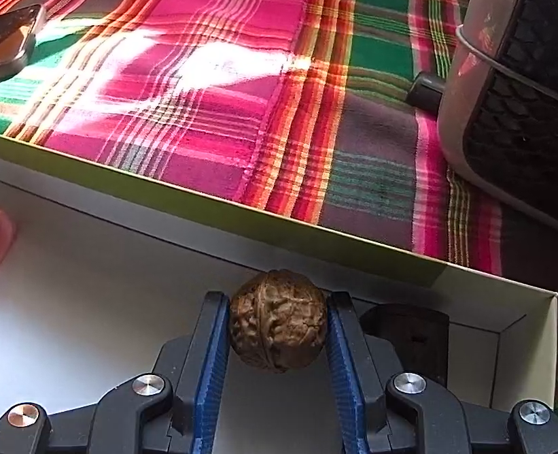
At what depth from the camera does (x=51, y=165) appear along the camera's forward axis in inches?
5.06

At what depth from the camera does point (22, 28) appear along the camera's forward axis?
20.7 cm

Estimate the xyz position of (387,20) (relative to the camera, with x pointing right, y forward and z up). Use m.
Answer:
(0.070, 0.238, 0.131)

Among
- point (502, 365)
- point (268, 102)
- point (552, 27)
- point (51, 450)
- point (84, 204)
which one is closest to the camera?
point (51, 450)

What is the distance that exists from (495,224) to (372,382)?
10.8 cm

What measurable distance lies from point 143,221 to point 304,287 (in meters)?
0.059

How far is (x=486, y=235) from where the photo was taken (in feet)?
0.509

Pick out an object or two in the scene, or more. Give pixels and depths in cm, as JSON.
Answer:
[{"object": "dark block", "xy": [412, 339], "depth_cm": 11.2}, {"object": "walnut", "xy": [277, 329], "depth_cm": 10.8}]

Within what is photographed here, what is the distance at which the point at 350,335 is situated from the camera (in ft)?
0.324

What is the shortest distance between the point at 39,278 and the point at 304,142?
121 mm

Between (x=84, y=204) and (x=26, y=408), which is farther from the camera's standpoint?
(x=84, y=204)

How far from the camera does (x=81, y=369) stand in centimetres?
12.1

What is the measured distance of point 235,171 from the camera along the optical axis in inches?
6.55

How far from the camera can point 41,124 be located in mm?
176

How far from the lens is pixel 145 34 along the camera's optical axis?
0.710 ft

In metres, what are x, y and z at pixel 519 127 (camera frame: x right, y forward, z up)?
(0.083, 0.125, 0.033)

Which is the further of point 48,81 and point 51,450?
point 48,81
